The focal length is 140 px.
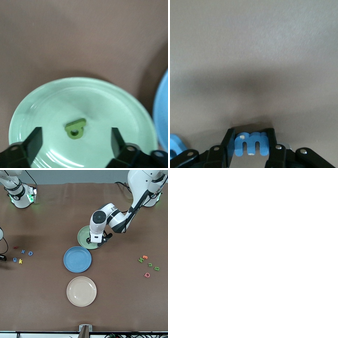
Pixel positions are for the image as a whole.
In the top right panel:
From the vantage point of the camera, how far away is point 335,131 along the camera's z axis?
0.486 feet

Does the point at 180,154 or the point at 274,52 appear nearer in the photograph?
the point at 180,154

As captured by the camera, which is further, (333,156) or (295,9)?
(333,156)

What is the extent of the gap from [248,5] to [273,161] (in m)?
0.133

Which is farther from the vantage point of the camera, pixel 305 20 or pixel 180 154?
pixel 305 20

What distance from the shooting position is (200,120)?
6.16 inches

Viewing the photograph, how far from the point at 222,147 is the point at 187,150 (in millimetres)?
27

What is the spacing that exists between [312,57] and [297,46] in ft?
0.062

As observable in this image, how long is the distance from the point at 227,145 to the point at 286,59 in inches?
3.84

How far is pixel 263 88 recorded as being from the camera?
145 mm

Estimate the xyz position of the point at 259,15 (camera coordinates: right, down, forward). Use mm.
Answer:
(5, -65, 133)

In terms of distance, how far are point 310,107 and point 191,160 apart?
117 millimetres

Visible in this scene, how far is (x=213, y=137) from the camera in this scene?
6.26 inches

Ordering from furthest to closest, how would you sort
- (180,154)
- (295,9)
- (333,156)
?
(333,156) > (295,9) > (180,154)

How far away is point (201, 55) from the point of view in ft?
0.472

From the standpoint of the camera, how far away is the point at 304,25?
0.432ft

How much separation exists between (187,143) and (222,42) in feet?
0.393

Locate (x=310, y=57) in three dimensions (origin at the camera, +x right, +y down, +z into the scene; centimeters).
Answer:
(5.6, -2.6, 13.6)

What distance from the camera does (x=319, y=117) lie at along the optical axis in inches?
5.78

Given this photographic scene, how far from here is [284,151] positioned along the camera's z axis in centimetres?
10.9

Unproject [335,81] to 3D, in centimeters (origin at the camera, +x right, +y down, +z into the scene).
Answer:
(8.2, -0.3, 13.9)

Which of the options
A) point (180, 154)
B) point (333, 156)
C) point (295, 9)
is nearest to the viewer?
point (180, 154)

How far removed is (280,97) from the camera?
0.478 feet
